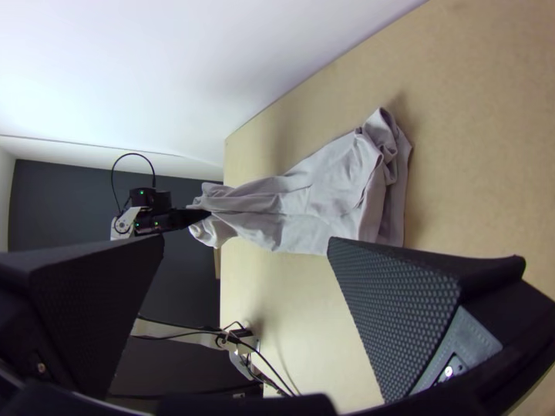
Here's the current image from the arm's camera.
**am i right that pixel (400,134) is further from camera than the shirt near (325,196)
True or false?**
false

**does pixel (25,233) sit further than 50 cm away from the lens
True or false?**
true

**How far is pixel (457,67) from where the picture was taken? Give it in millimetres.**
260 mm

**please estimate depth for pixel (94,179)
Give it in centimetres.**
147.2 cm

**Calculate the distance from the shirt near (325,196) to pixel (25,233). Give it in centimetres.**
189.1 cm

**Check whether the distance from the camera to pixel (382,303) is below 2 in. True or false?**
false

